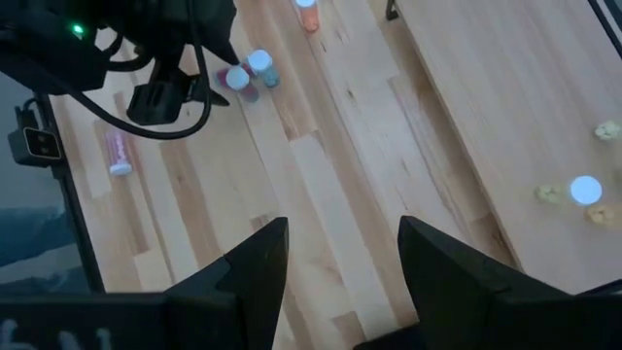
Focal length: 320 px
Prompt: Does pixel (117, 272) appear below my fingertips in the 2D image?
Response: Yes.

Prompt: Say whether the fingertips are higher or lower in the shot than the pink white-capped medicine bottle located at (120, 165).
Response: Lower.

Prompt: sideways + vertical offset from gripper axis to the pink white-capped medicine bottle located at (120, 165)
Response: 0.279 meters left and 0.082 meters down.

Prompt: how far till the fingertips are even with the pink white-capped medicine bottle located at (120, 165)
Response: 0.313 meters.

